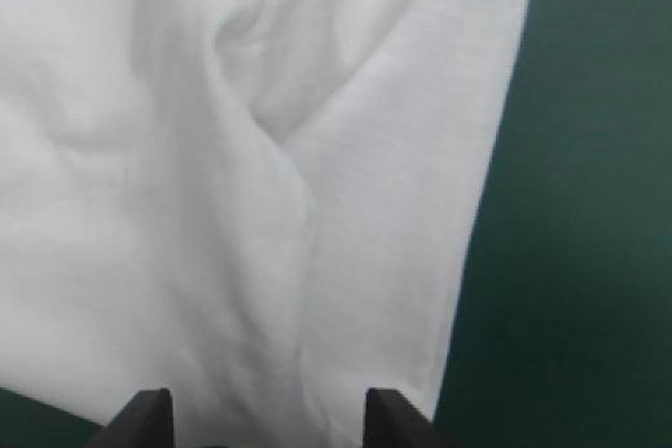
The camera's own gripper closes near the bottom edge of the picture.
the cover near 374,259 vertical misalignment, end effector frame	Up 2.7 centimetres.
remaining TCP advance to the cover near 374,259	2.5 centimetres.
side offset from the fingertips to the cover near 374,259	Right 2.4 centimetres.
